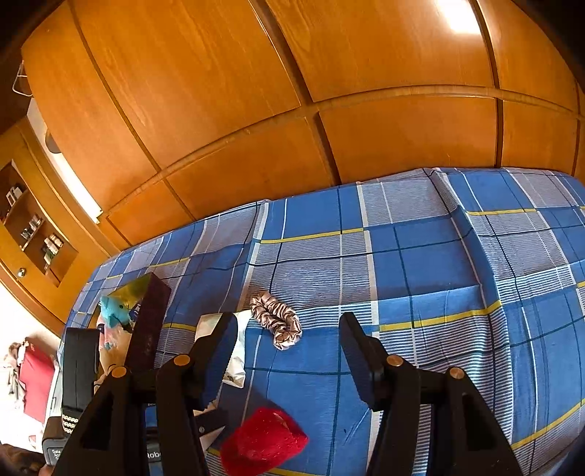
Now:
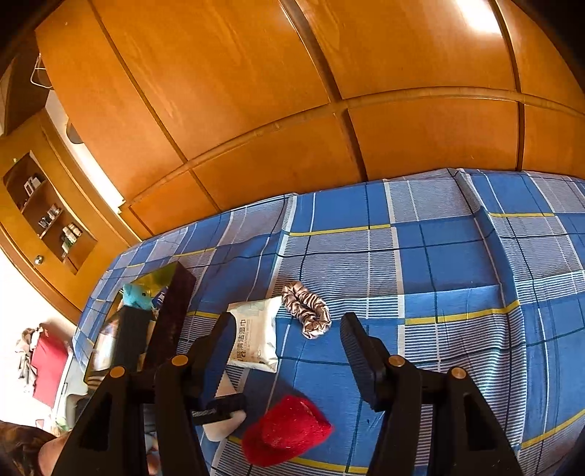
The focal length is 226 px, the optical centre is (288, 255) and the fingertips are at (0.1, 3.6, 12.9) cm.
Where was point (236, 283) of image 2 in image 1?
[208, 294]
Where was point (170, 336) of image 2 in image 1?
[147, 349]
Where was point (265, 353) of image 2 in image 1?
[232, 368]
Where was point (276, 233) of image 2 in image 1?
[248, 242]
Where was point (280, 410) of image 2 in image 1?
[254, 422]
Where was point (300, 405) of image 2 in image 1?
[274, 416]
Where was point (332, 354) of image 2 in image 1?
[304, 364]
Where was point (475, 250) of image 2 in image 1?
[453, 250]
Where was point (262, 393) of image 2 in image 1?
[235, 406]
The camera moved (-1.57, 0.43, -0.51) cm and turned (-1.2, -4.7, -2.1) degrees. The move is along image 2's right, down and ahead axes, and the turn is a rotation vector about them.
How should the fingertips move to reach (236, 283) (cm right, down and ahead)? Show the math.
Same point in image 1: (208, 294)
Lens distortion: small
Without the rotation = (208, 294) rotated by (1.2, 4.7, 2.1) degrees = (227, 286)
Disparity in x = 227 - 236 = -9 px, too small to triangulate
Depth: about 35.2 cm
Right of the camera: about -8.3 cm
Down from the camera: about 4.4 cm
Offset = (right, down, depth) - fingertips = (-8.3, 4.4, 35.2) - (0.1, 3.6, 12.9) = (-8.4, 0.8, 22.3) cm
If I closed now, would that point be between the fingertips? no
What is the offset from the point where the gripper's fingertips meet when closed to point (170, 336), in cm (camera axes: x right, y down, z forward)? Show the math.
Same point in image 1: (147, 349)
Lens distortion: too large to triangulate
Depth: about 30.2 cm
Right of the camera: about -18.4 cm
Down from the camera: about 12.6 cm
Offset = (right, down, depth) - fingertips = (-18.4, 12.6, 30.2) - (0.1, 3.6, 12.9) = (-18.5, 9.0, 17.3) cm
If I closed now, would that point be between the fingertips? no
